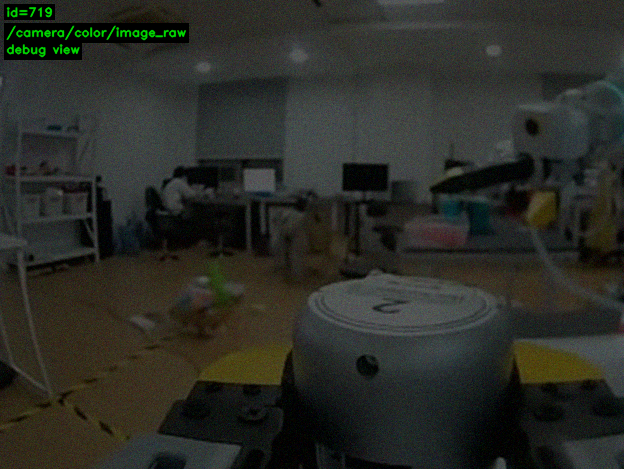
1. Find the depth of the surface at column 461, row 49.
3.86 metres
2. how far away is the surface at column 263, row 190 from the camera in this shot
5.09 metres
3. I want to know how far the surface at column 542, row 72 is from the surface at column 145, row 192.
5.57 metres
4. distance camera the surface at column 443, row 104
4.49 metres
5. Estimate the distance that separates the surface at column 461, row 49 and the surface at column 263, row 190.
2.98 metres
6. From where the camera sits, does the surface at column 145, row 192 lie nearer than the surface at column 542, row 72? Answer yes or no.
no
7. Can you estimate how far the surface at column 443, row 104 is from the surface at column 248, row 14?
2.58 metres
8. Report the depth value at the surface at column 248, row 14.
3.48 metres
